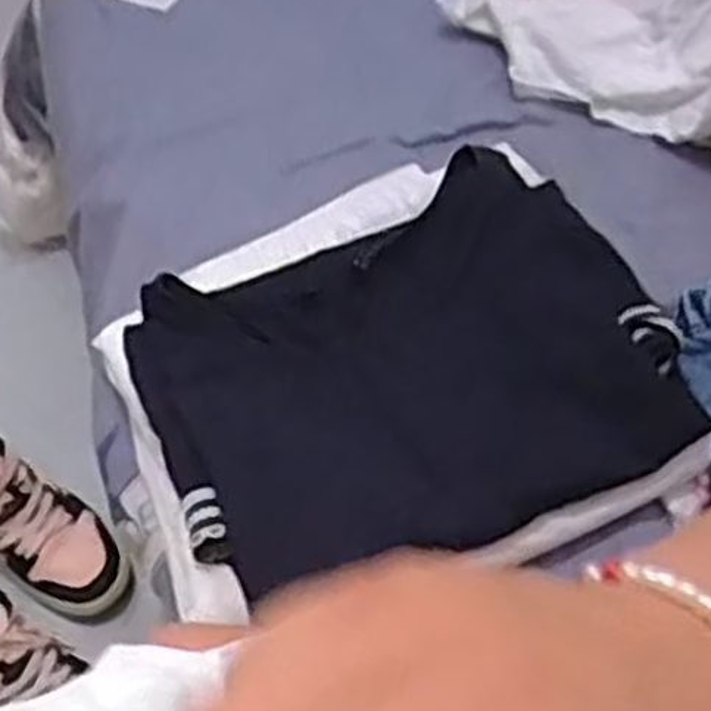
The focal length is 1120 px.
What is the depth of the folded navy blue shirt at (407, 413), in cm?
64.2
